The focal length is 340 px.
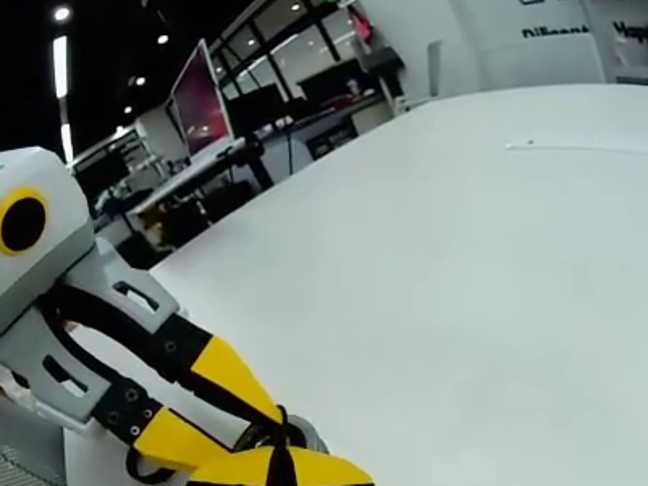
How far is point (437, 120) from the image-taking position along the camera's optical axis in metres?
0.72

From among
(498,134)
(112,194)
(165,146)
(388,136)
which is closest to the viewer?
(498,134)

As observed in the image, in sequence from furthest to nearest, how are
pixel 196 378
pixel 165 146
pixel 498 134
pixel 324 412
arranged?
1. pixel 165 146
2. pixel 498 134
3. pixel 324 412
4. pixel 196 378

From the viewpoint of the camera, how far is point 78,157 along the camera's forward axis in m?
3.83

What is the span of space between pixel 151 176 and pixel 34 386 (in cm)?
417.2

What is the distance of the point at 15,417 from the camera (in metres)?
0.18

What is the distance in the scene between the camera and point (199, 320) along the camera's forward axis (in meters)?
0.29

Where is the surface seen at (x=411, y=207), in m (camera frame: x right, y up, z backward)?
(0.090, 0.037, -0.341)

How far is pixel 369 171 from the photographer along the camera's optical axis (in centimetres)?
51.8

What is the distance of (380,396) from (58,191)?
17.9cm

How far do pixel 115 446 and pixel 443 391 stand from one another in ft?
0.71

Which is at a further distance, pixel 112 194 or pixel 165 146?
pixel 165 146

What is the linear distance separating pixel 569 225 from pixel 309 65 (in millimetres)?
3726

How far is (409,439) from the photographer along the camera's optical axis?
0.13 metres

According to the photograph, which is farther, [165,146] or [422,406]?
[165,146]

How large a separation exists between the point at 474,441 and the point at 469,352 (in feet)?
0.17

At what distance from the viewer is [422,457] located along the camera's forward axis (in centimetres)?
11.7

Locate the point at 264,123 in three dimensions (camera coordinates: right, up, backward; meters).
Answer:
(-0.421, 0.894, -2.396)

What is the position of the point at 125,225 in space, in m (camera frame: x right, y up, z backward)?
(-2.012, 0.222, -3.060)

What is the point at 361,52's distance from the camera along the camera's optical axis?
2.33 meters

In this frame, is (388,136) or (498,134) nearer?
(498,134)

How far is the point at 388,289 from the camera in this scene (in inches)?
9.18

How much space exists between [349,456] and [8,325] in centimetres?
16.6
